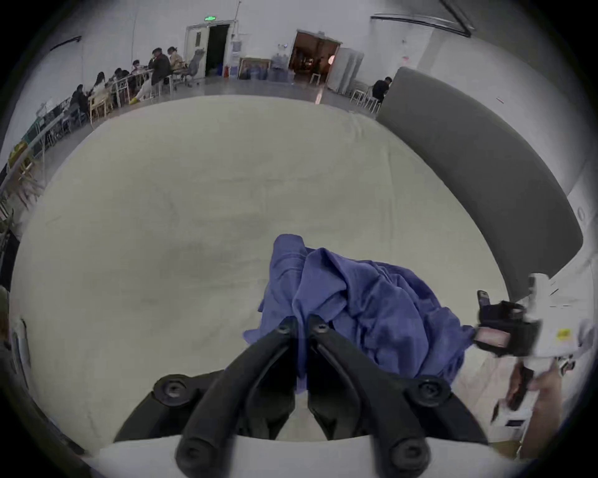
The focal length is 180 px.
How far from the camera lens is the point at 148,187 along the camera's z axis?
0.294m

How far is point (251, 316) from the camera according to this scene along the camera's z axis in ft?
0.729

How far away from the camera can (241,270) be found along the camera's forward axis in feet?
0.835

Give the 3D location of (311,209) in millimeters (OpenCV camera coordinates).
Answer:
(25, -62, 357)

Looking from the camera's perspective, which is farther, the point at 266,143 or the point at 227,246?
the point at 266,143

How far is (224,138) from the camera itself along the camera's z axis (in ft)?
1.490

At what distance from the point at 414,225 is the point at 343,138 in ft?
1.500

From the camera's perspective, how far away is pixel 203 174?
1.142 ft

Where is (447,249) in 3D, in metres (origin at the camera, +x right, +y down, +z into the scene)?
(0.433, 0.029, 0.400)

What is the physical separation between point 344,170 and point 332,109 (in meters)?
0.792

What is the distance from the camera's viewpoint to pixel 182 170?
0.343 metres

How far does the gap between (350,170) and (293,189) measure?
218mm

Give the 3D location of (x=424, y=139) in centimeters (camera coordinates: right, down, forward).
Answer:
(72.1, -57.7, 75.2)

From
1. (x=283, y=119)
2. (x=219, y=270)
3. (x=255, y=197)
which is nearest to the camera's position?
(x=219, y=270)

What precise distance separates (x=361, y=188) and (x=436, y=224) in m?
0.279

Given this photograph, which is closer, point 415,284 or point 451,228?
point 415,284

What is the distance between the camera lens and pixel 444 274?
0.342 meters

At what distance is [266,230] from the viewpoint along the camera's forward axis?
30.4 centimetres

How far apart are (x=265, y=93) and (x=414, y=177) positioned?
12.758ft

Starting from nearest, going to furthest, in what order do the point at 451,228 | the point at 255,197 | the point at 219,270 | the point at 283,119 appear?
the point at 219,270, the point at 255,197, the point at 451,228, the point at 283,119

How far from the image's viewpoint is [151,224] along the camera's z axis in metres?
0.253

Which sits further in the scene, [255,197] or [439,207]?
[439,207]

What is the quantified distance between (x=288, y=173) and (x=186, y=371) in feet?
1.428
